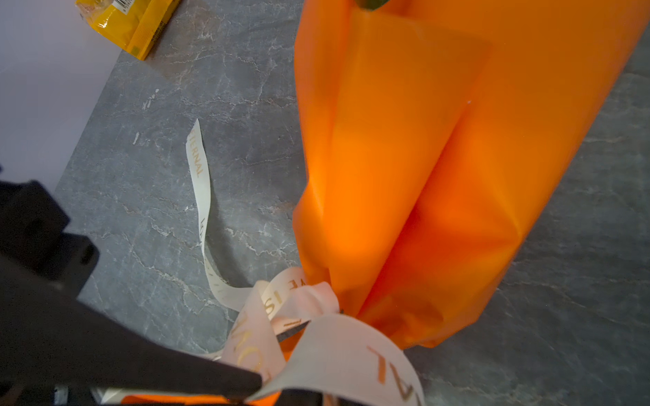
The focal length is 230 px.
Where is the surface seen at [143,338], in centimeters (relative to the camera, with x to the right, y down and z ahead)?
(-4.7, 3.3, 6.2)

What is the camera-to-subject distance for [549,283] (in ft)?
0.418

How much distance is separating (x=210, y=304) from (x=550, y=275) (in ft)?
0.835

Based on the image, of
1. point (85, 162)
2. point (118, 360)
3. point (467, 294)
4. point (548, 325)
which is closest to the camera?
point (118, 360)

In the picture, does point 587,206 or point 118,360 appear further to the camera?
point 587,206

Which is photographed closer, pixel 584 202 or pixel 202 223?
pixel 584 202

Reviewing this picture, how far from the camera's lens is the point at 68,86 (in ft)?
1.271

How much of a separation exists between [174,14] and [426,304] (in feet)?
1.605

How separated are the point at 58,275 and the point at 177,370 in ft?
0.221

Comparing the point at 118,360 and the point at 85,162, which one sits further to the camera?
the point at 85,162

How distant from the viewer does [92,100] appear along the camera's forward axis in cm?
40.7

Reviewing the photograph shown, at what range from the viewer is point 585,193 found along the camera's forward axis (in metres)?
0.127

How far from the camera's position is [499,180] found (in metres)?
0.083

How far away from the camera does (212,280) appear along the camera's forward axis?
226mm

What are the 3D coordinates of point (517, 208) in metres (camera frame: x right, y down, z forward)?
(0.068, 0.002, 0.081)

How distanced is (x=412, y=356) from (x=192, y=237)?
0.735 feet

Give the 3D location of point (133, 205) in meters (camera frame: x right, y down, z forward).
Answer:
(-0.242, 0.003, 0.302)

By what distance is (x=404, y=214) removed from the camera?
3.30 inches

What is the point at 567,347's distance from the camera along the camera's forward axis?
4.74 inches

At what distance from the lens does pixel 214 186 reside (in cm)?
24.9

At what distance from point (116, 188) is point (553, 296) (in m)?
0.464

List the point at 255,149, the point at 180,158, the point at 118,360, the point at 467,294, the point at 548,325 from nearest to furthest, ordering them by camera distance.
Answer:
the point at 118,360, the point at 467,294, the point at 548,325, the point at 255,149, the point at 180,158

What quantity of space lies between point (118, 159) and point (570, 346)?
1.622 ft
